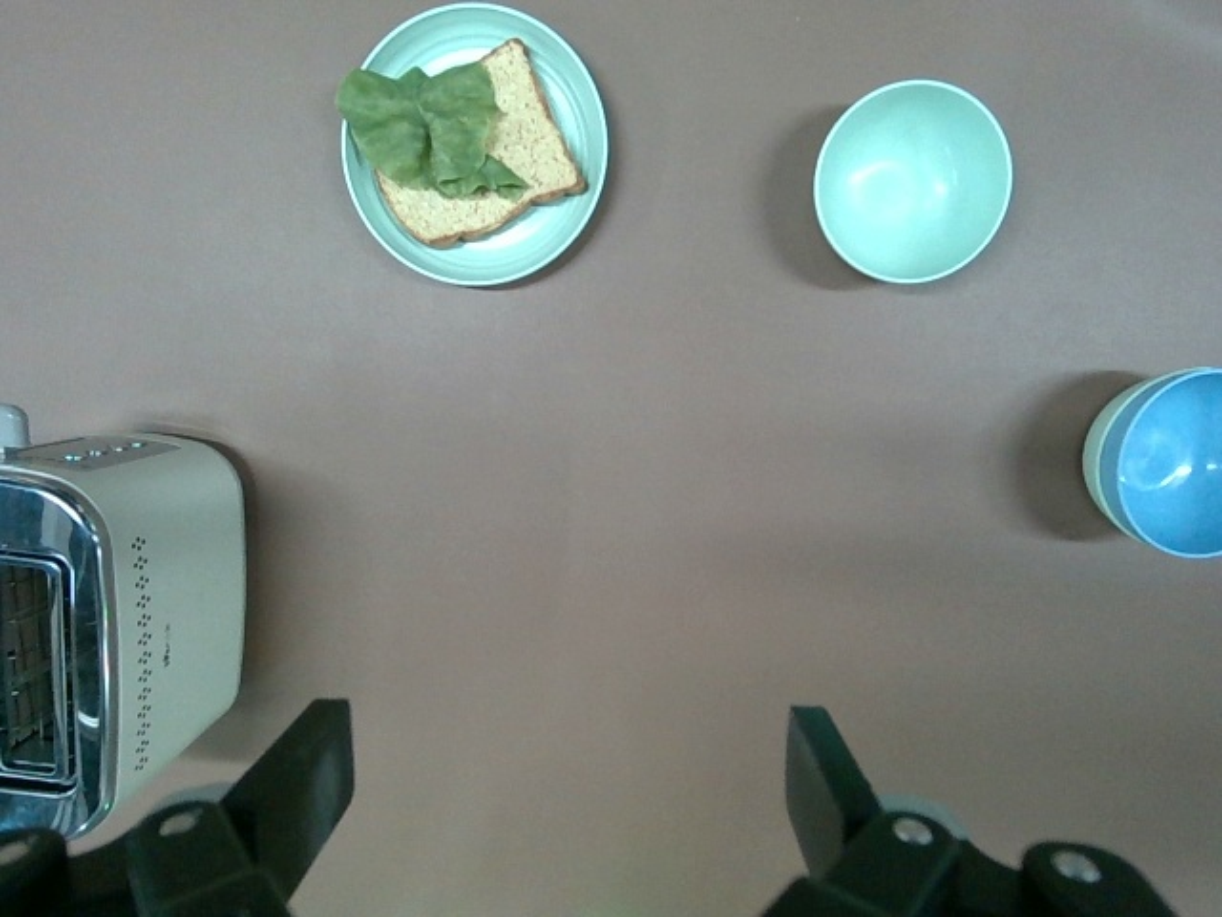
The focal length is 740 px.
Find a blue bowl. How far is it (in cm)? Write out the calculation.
Location: (913, 170)
Edge pixels: (912, 81), (912, 281)
Apparent span = 281 - 81 = 200 px
True span ≈ 13.5 cm
Depth = focal length * true span / apparent span = 740 * 13.5 / 200 = 50.0 cm
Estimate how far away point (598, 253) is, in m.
0.578
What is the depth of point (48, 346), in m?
0.607
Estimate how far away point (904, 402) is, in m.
0.586
